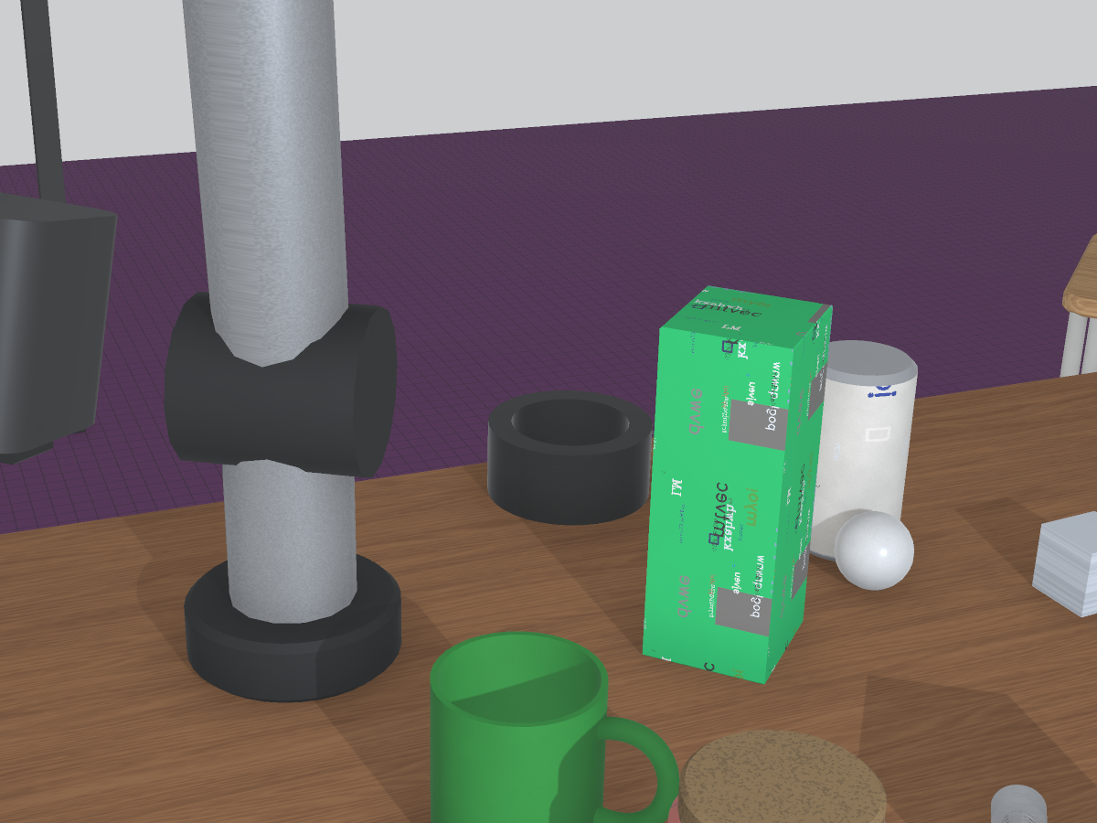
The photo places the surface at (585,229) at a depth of 450 centimetres.
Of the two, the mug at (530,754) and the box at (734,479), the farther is the box.
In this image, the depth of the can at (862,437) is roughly 99 centimetres.
